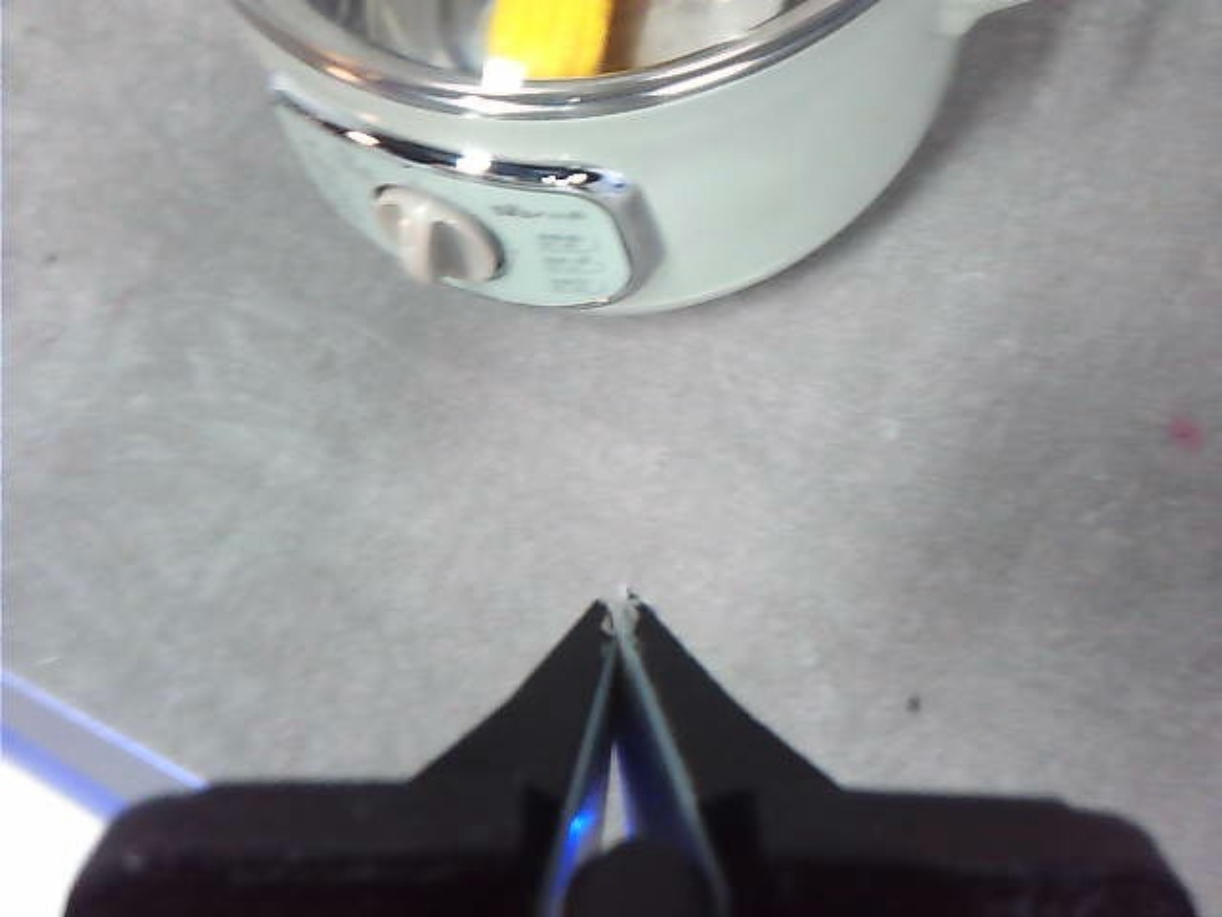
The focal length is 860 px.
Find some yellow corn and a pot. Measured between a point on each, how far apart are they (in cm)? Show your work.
Yellow corn: at (552, 33), depth ≈ 27.2 cm
Pot: at (764, 190), depth ≈ 25.1 cm
Gap across the image ≈ 8.4 cm
Depth gap = 27.2 − 25.1 = 2.1 cm
Straight-line distance = √(gap across the image² + depth gap²) = √(8.4² + 2.1²) = 8.7 cm
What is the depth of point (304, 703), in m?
0.314
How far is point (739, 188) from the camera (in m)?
0.244
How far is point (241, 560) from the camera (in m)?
0.331
